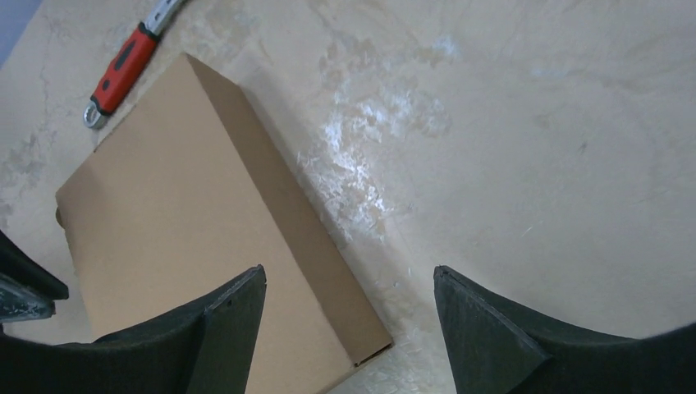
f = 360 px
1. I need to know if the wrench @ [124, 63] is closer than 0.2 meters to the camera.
nope
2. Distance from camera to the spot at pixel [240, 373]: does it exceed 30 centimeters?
nope
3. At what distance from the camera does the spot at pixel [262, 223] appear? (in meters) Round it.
0.22 meters
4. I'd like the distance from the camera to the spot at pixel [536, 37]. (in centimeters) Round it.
23 centimeters
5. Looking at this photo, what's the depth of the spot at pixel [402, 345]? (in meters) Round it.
0.23 meters
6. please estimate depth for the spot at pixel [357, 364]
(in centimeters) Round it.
19 centimeters
